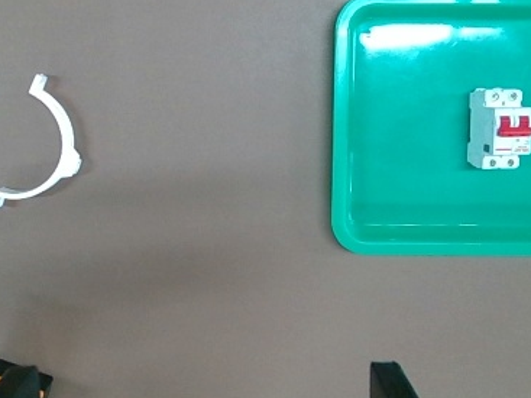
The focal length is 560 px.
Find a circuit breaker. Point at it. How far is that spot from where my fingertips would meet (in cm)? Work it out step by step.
Where the fingertips would meet: pixel (205, 374), depth ≈ 16.4 cm
Circuit breaker: pixel (501, 120), depth ≈ 52.1 cm
Forward = object depth - fingertip depth = 52.1 - 16.4 = 35.7 cm
Right of the fingertips ≈ 25.3 cm
Down from the fingertips ≈ -10.6 cm
Distance = √(forward² + right² + down²) = √(35.7² + 25.3² + (-10.6)²) = 45.0 cm
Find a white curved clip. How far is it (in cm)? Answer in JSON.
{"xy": [70, 159], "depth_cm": 58.7}
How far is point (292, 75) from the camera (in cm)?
58.2
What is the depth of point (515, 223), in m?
0.59
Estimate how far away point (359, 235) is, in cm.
58.1
